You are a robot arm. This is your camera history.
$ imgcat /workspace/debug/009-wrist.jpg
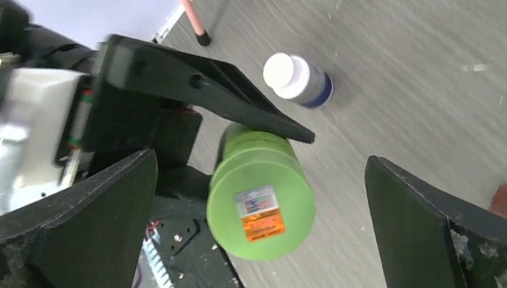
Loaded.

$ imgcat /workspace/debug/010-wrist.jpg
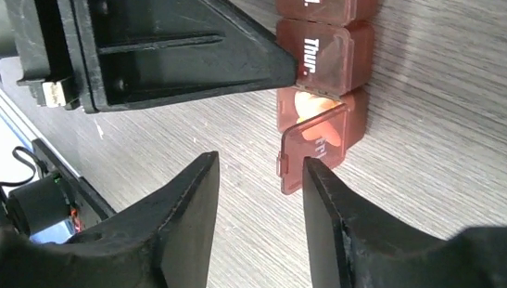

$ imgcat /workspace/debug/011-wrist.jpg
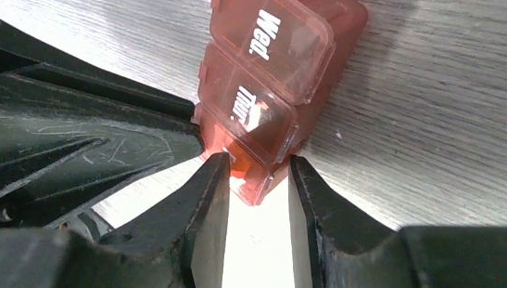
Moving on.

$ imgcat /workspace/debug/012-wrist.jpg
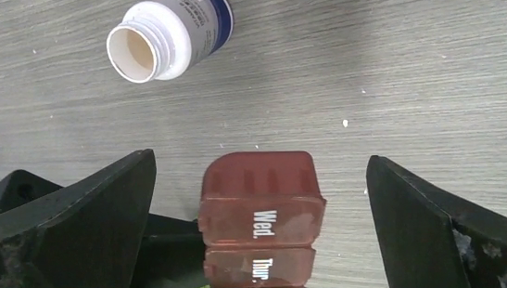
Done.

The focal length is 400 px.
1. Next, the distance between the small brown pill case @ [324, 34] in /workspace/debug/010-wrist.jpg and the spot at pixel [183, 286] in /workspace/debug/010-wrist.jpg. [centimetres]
Somewhere around 10.7 cm.
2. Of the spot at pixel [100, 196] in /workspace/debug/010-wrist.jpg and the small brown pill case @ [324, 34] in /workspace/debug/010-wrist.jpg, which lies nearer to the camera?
Closer: the small brown pill case @ [324, 34] in /workspace/debug/010-wrist.jpg
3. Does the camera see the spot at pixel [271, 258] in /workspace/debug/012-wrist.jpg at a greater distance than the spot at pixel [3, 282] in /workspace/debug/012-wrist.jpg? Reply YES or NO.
YES
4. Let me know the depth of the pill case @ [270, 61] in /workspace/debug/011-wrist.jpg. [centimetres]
About 10.9 cm from the camera.
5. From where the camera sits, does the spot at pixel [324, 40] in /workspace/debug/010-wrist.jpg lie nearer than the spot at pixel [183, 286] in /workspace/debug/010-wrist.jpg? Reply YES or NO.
NO
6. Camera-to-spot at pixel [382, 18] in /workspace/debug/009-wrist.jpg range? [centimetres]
Maybe 46.0 cm.
